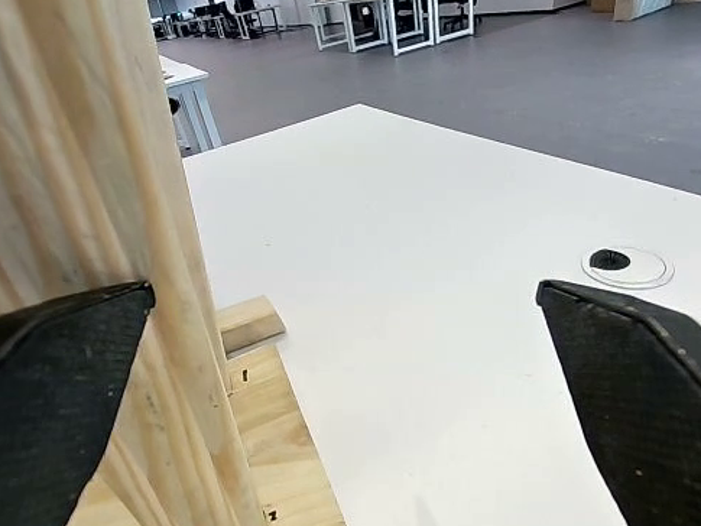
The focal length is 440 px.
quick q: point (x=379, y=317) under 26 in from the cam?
yes
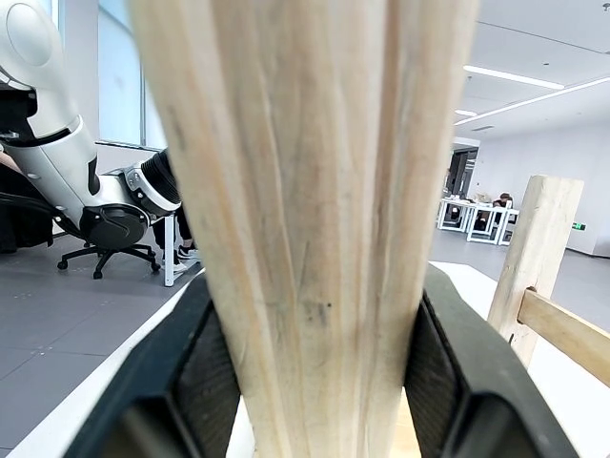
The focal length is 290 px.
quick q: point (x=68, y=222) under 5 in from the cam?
no
